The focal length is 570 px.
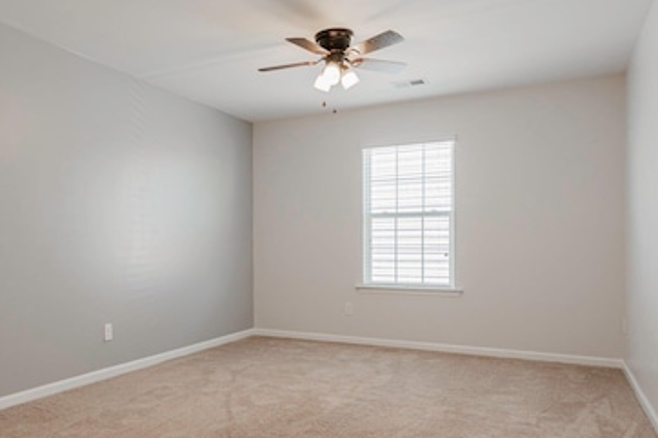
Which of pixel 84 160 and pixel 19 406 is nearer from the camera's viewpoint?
pixel 19 406

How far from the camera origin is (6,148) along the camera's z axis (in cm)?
347

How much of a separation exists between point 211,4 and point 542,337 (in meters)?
3.94

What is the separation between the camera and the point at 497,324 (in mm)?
5423

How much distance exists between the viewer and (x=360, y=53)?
3.77m

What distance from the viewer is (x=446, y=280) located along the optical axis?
18.6 feet

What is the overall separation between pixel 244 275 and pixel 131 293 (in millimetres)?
1873

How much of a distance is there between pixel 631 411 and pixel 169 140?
13.4 feet

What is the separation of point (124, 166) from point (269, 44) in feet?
5.06

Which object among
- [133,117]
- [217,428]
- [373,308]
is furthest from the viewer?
[373,308]

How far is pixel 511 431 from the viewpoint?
324 cm

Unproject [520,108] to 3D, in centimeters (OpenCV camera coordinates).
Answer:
(166, -96, 546)

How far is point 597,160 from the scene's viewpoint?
17.0ft

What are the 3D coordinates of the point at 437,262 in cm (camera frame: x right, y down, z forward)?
(102, 45, 573)

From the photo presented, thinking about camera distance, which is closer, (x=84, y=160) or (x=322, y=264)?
(x=84, y=160)

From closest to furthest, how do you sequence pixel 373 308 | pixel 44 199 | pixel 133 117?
pixel 44 199, pixel 133 117, pixel 373 308

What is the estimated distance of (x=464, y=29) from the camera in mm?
4014

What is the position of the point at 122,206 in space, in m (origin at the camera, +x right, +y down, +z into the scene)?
(-1.70, -0.10, 4.48)

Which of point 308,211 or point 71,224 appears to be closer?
point 71,224

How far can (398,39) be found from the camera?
11.2 feet

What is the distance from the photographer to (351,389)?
4042 mm

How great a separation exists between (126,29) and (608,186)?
4.02 m

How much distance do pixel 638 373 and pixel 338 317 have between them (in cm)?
278
